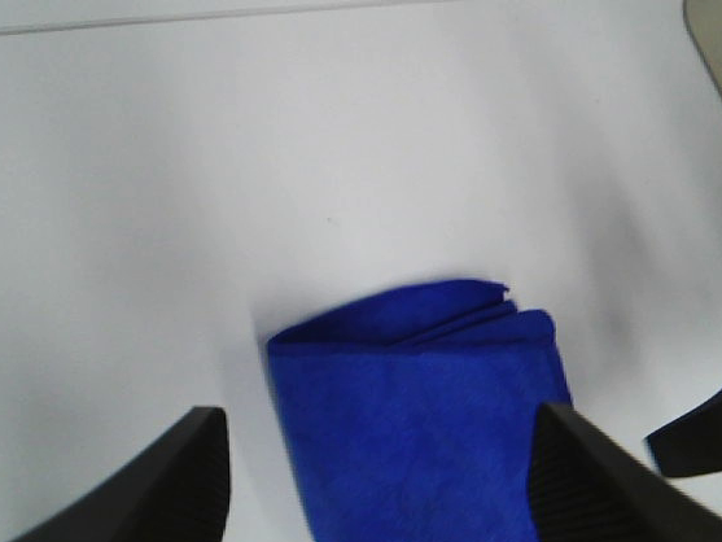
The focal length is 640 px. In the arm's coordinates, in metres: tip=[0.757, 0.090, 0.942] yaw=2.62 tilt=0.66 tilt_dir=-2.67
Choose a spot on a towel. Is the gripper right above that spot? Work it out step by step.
Towel: at (421, 416)
Spot straight below the gripper: (196, 414)
Error right in the picture ~ 0.110 m
Error up in the picture ~ 0.000 m
Picture right, in the arm's axes = (cos(yaw), sin(yaw)) = (cos(2.62), sin(2.62)) = (-0.867, 0.498)
Picture up, in the arm's axes = (-sin(yaw), cos(yaw)) = (-0.498, -0.867)
Move = error right * picture right + error up * picture up = 0.110 * (-0.867, 0.498) + 0.000 * (-0.498, -0.867) = (-0.095, 0.055) m
New position = tip + move = (0.757, 0.090) + (-0.095, 0.055) = (0.662, 0.145) m
Length of the move = sqrt((-0.095)**2 + 0.055**2) = 0.110 m
Lined up (within 0.02 m)? 0.110 >= 0.02, so no
